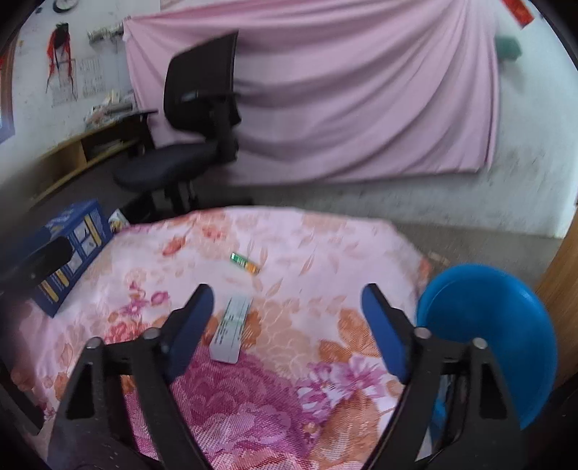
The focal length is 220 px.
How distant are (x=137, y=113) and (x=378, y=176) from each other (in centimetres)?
118.4

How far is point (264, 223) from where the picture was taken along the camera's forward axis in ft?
1.041

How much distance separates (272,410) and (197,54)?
1158 millimetres

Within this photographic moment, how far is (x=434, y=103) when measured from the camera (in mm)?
680

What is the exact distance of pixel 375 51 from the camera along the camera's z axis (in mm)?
633

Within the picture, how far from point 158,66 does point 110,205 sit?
0.880 metres

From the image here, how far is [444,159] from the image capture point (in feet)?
2.672

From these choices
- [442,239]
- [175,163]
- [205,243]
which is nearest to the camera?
[205,243]

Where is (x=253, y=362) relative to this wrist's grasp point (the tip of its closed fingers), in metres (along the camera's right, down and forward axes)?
(-0.025, 0.062, 0.014)

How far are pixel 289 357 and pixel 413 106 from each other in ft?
3.299

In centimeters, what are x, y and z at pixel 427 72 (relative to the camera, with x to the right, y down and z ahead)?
(61.0, -67.8, 62.0)

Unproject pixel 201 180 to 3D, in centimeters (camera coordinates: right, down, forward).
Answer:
(-46.2, -27.2, 114.4)

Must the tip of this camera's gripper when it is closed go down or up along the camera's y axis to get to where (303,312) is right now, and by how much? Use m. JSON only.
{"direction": "down", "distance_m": 0.038}

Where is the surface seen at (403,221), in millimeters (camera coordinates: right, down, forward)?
(667, -50, 1126)

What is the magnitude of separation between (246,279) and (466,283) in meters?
0.320

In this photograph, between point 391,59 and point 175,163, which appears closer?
point 175,163

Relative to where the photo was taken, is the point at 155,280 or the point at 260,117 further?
the point at 260,117

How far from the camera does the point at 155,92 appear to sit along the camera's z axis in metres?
0.846

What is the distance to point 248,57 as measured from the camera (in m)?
0.765

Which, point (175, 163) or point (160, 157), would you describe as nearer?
point (175, 163)

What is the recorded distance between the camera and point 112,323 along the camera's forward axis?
15.8cm

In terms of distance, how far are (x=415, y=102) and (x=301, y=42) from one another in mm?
552

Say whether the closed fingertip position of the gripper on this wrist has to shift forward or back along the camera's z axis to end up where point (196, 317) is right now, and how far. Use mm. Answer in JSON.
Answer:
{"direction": "back", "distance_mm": 45}

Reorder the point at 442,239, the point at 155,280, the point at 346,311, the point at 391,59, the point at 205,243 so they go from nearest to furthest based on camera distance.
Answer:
the point at 346,311 < the point at 155,280 < the point at 205,243 < the point at 391,59 < the point at 442,239

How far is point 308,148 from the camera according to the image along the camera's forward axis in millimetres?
959

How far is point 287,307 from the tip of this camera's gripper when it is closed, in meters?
0.078

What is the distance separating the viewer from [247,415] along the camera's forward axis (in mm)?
106
